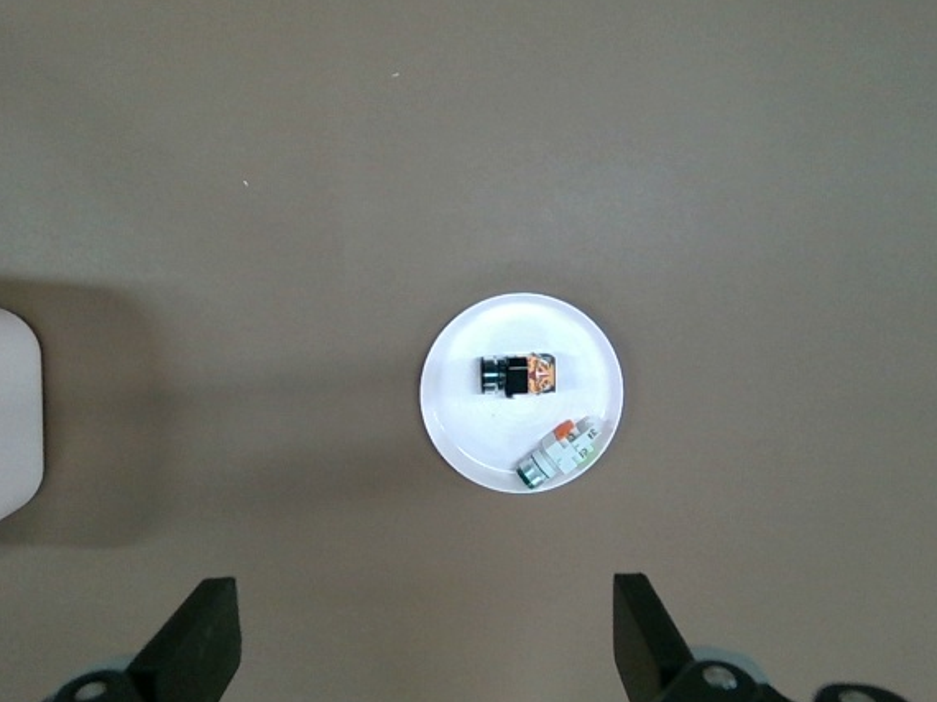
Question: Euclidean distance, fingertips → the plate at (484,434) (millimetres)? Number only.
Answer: 434

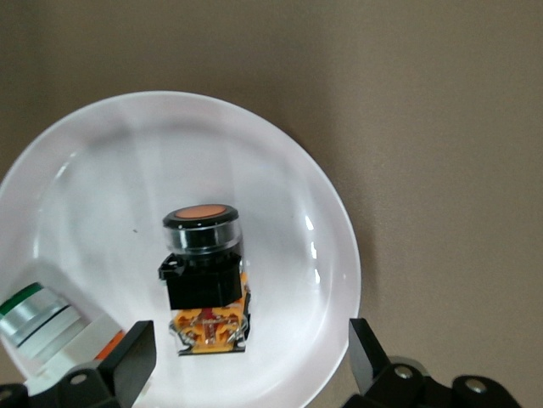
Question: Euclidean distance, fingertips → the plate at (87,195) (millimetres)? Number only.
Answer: 106

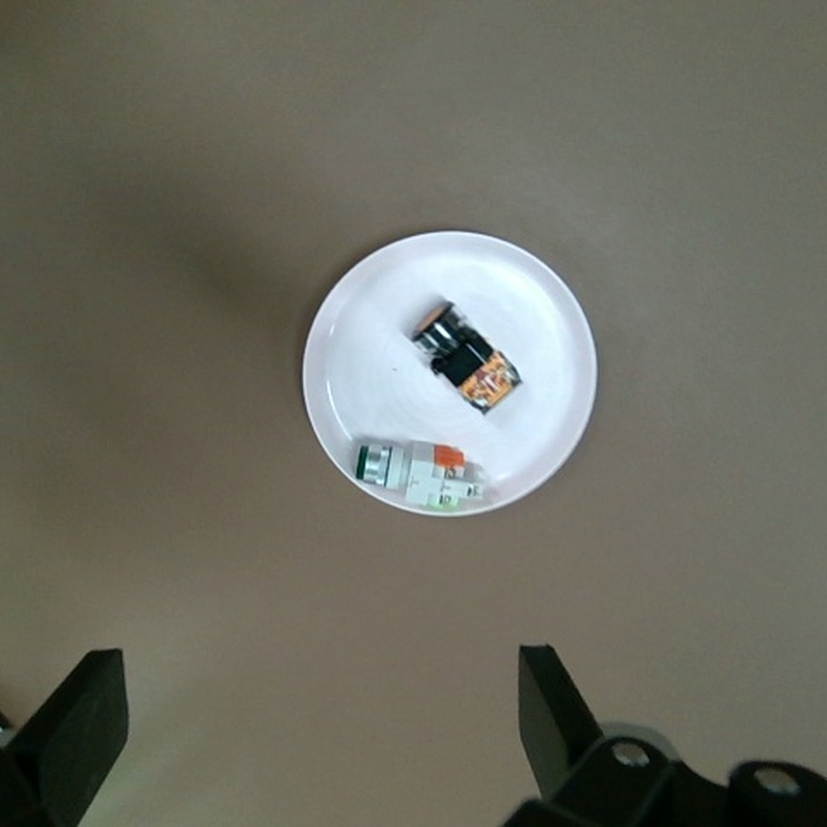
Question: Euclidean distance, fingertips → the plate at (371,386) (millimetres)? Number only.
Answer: 288

